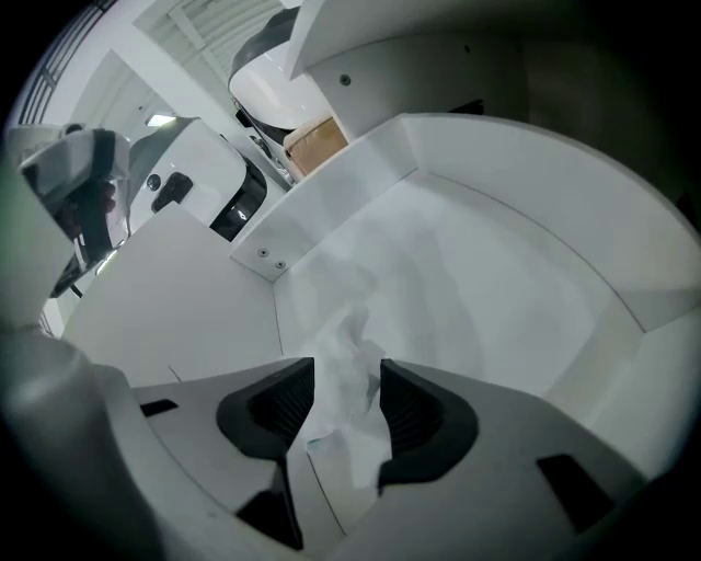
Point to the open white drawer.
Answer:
[515,286]

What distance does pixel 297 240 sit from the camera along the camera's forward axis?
218 millimetres

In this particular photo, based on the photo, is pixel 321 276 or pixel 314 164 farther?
pixel 314 164

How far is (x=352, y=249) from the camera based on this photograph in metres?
0.195

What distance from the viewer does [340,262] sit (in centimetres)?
19.5

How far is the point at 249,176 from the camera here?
503 mm

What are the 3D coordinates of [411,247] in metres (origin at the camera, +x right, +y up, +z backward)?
(0.061, 0.031, -0.155)

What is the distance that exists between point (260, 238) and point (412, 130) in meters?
0.231

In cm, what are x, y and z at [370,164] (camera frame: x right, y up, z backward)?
(2.8, 14.4, -18.5)

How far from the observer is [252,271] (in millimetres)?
222

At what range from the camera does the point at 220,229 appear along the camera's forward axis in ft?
1.593

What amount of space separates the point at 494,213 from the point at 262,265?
11.20 inches

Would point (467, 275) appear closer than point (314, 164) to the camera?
Yes

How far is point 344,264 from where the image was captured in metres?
0.190

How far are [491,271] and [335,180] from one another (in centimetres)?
18.7

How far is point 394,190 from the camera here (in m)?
0.208

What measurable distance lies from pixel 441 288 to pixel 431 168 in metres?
0.164

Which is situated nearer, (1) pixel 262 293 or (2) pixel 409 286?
(2) pixel 409 286

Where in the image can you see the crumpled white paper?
(348, 356)
